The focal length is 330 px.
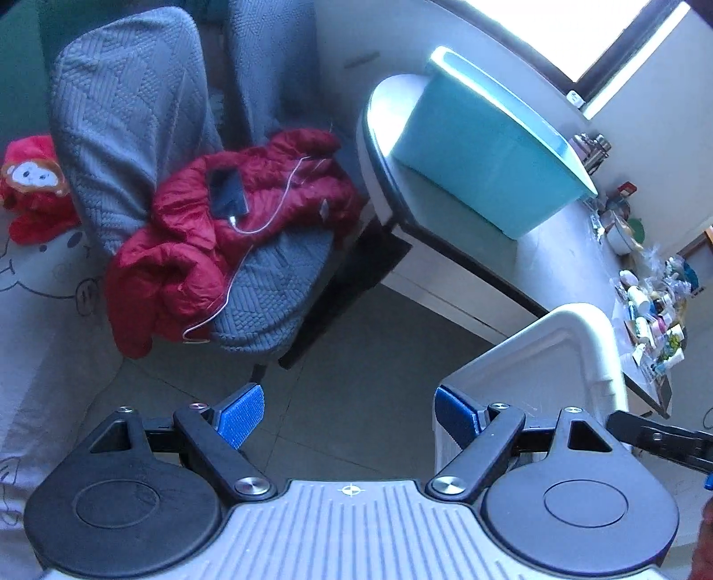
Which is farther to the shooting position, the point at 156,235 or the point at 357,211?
the point at 357,211

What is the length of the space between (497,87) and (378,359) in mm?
975

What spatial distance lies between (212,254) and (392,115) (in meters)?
0.436

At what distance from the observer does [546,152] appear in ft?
1.276

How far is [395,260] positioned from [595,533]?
55.0 centimetres

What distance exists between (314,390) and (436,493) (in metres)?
1.056

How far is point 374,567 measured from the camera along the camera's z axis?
41 mm

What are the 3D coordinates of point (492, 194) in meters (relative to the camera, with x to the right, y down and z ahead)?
(0.227, -0.188, 0.489)

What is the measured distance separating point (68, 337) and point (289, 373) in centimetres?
69.3

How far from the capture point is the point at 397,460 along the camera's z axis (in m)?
1.089

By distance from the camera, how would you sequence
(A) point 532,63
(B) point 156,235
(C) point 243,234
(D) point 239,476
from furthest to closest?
(A) point 532,63 > (C) point 243,234 > (B) point 156,235 > (D) point 239,476

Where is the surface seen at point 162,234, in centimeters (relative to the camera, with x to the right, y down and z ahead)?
(-35.5, -14.1, 54.4)

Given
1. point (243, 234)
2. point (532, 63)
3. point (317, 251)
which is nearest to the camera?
point (243, 234)

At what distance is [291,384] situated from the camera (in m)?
1.056

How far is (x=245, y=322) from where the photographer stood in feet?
1.998

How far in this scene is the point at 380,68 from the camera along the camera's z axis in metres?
0.951

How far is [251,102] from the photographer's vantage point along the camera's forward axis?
706 millimetres

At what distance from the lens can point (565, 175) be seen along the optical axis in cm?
40.5

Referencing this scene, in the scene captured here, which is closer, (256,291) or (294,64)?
(256,291)

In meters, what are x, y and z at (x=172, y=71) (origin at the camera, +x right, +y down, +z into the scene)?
(-0.313, -0.413, 0.407)

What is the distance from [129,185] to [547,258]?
79.3 cm

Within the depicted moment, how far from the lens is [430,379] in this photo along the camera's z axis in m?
1.290
